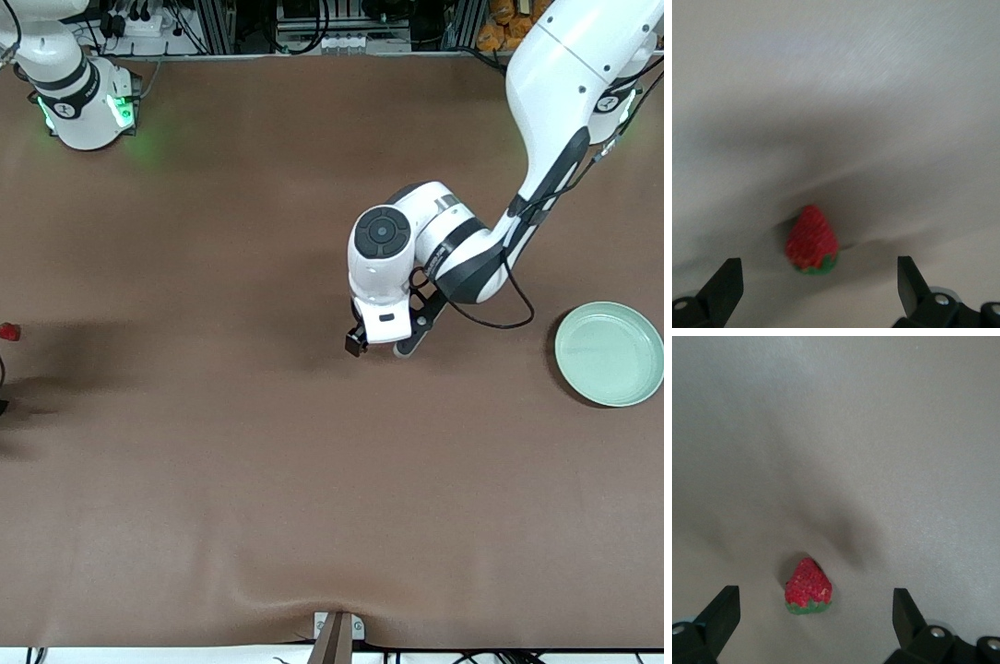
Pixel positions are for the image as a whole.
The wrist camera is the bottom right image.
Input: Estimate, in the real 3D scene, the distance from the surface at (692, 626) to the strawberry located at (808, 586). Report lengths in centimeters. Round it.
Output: 8 cm
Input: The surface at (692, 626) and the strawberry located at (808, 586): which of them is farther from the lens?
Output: the strawberry located at (808, 586)
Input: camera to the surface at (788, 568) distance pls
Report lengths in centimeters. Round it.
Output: 19 cm
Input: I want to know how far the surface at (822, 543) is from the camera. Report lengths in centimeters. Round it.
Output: 19 cm
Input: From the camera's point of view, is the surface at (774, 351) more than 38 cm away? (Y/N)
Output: N
